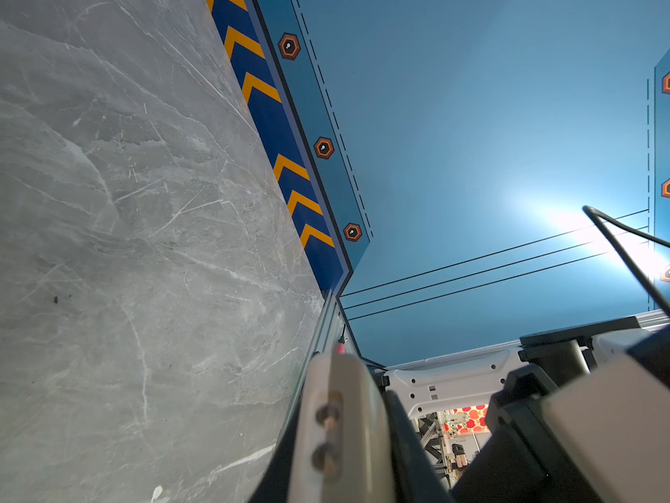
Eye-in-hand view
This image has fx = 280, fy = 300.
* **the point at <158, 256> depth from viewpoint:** 287 millimeters
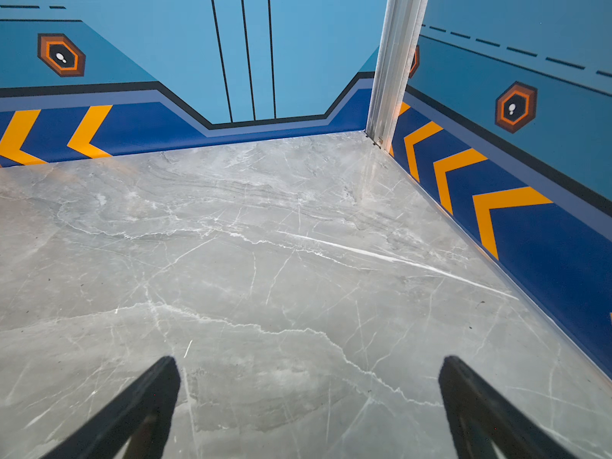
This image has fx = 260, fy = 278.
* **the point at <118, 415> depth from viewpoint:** 67 millimeters
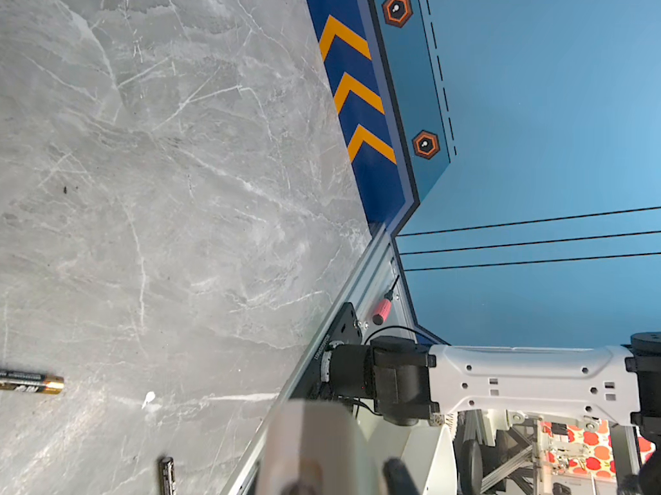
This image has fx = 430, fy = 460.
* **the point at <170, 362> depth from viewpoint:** 358 millimeters
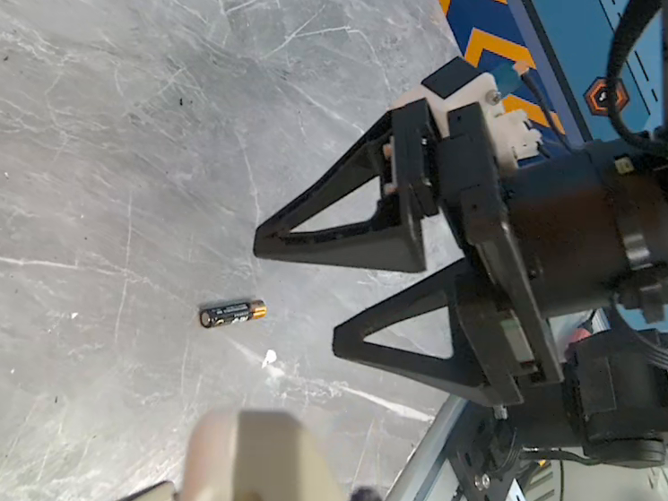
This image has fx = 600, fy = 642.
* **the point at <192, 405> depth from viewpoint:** 324 millimeters
